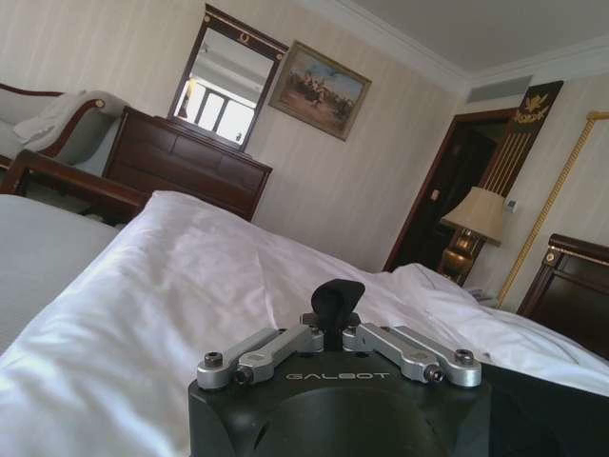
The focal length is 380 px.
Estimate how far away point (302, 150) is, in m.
3.518
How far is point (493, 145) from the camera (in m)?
3.534
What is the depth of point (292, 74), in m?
3.333
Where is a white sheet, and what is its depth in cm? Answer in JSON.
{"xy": [98, 371], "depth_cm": 37.2}
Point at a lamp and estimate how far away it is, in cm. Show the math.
Position in the image: (479, 214)
Endpoints: (441, 260), (503, 198)
Apparent size = sqrt((503 - 441)**2 + (260 - 198)**2) = 88 px
Actual size ~ 58.3 cm
Distance from the camera = focal length * actual size / apparent size = 380 * 58.3 / 88 = 251.8 cm
